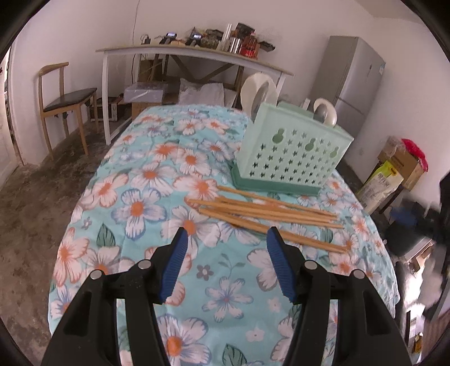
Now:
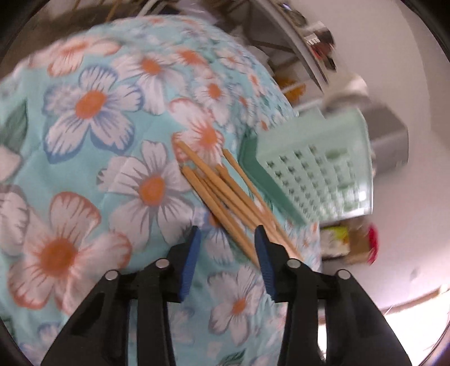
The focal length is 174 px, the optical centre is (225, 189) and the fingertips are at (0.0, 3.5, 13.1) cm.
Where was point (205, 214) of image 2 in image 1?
[225, 224]
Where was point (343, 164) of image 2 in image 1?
[291, 136]
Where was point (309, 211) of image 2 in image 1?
[309, 178]
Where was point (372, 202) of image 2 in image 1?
[344, 135]
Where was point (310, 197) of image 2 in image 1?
[297, 170]
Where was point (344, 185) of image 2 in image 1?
[308, 144]
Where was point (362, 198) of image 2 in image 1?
[331, 140]
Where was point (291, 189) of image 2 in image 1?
[281, 176]
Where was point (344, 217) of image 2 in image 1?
[338, 161]
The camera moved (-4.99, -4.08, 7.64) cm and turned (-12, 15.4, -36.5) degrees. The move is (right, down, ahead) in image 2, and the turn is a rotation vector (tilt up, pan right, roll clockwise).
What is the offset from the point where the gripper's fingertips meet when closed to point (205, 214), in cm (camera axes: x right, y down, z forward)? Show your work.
Match in image 1: (225, 224)
Lens distortion: small
Without the rotation = (225, 224) rotated by (12, -15.4, 36.5) degrees = (170, 168)
Disparity in y = 168 − 214 = -46 px
Pixels from centre = 168 − 189 = -21 px
Depth = (focal length × move down − pixels from centre × move ahead) ÷ disparity = (174 × (-4.08) − (-21) × 7.64) ÷ (-46) = (-709.92 − (-160.44)) ÷ (-46) = -549.48 ÷ (-46) = 11.9 cm
Right of the camera = (x − centre x) × depth ÷ focal length = (205 − 225) × 11.9 ÷ 174 = -1.4 cm
Down from the camera = (y − centre y) × depth ÷ focal length = (214 − 189) × 11.9 ÷ 174 = 1.7 cm
From the fingertips = (right, down, depth) − fingertips = (-1.4, 1.7, 11.9) − (0.0, 3.5, 13.1) = (-1.4, -1.8, -1.2) cm
Between the fingers? no
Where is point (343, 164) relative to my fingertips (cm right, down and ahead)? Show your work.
Match in image 1: (291, 136)
Lens distortion: too large to triangulate
Depth ≈ 15.1 cm
Right of the camera ≈ 12.6 cm
Down from the camera ≈ -2.6 cm
From the fingertips = (right, down, depth) − fingertips = (12.6, -2.6, 15.1) − (0.0, 3.5, 13.1) = (12.6, -6.1, 2.0) cm
Between the fingers? no
